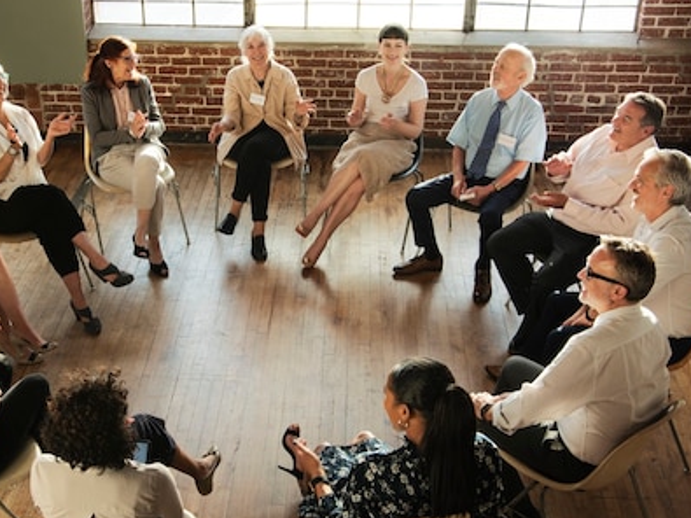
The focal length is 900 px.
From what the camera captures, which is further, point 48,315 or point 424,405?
point 48,315

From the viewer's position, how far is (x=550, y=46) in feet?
22.2

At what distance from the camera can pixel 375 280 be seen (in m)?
5.33

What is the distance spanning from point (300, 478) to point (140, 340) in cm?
154

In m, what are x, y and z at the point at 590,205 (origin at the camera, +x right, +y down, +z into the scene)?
(1.22, -0.27, 4.62)

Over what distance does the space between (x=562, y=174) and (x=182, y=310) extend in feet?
7.09

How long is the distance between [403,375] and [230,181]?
4.08 meters

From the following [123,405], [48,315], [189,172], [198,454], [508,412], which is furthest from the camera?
[189,172]

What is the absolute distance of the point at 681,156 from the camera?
3833mm

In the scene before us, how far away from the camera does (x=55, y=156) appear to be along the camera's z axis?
6.82 metres

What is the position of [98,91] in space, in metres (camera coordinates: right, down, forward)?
(-1.40, -0.95, 5.07)

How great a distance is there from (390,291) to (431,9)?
2733 millimetres

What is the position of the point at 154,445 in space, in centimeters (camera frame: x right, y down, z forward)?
(-74, 72, 343)

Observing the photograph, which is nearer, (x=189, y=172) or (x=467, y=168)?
(x=467, y=168)

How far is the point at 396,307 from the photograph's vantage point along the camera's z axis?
5.08m

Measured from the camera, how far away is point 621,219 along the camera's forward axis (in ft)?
14.8

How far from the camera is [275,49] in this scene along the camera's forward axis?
266 inches

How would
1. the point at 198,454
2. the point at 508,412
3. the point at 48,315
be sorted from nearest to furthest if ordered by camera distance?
1. the point at 508,412
2. the point at 198,454
3. the point at 48,315

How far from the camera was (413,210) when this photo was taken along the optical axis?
5.31 metres

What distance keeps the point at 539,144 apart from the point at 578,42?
213 centimetres

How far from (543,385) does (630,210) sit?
66.5 inches

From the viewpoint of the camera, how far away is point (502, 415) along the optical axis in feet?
10.6

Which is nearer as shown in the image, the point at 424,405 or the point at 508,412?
the point at 424,405
